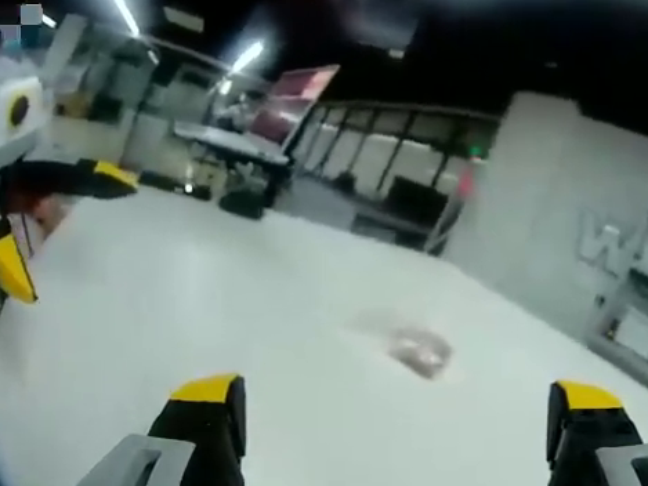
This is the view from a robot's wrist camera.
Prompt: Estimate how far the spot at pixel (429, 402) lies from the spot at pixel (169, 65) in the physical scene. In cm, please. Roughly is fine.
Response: 448

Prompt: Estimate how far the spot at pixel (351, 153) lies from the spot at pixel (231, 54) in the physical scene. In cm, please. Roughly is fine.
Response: 283

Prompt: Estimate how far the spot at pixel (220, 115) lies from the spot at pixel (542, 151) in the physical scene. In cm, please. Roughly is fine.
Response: 450

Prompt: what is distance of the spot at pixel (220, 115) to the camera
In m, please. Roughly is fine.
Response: 4.26

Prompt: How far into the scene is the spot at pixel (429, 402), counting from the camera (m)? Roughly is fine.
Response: 0.23

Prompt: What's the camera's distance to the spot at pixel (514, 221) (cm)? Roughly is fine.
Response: 231

